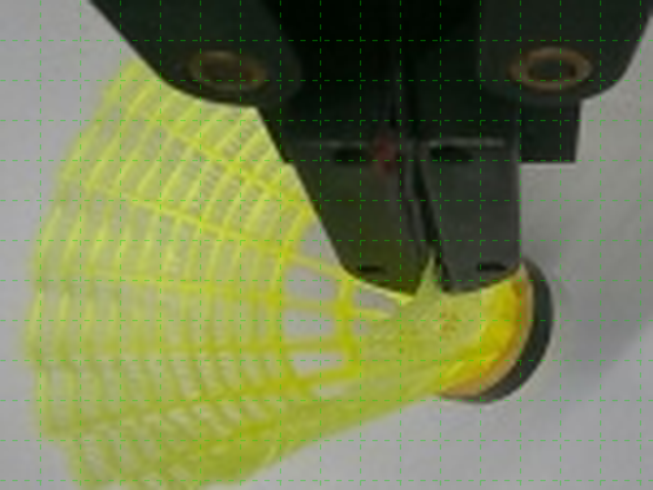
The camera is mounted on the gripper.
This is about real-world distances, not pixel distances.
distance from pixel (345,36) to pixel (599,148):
0.103 metres
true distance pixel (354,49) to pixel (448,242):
0.032 metres
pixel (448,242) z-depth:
0.109 metres
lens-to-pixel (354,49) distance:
0.085 metres
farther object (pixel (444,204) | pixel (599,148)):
Pixel (599,148)
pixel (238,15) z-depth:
0.072 metres
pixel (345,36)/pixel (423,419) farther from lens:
Pixel (423,419)
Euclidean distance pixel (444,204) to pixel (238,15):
0.035 metres
